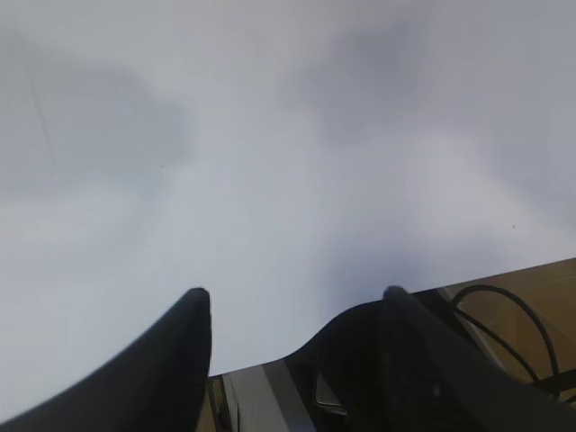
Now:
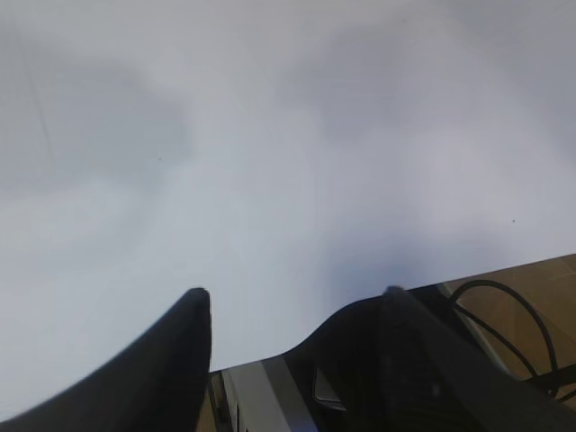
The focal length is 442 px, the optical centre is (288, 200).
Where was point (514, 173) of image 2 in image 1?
[512, 178]
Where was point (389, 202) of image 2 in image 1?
[388, 207]
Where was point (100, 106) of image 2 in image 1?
[103, 113]
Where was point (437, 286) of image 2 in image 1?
[438, 290]
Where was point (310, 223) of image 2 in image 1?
[309, 228]
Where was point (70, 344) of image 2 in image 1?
[72, 348]
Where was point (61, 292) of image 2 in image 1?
[64, 296]
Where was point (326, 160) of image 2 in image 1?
[325, 166]
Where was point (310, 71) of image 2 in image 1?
[309, 78]
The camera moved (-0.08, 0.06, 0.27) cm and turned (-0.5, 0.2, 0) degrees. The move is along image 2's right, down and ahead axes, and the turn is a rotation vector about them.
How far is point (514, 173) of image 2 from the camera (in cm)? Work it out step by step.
Match in image 1: (512, 178)
Lens distortion: small
With the camera's turn undone = (512, 178) rotated by (0.5, -0.2, 0) degrees = (510, 174)
Shift in x = 510 - 514 = -4 px, too small to triangulate
Estimated depth: about 29.1 cm
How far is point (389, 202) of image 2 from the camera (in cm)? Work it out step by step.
Match in image 1: (388, 207)
Lens distortion: small
With the camera's turn undone = (388, 207) rotated by (0.5, -0.2, 0) degrees = (386, 203)
Shift in x = 386 - 389 = -3 px, too small to triangulate
Estimated depth: about 27.5 cm
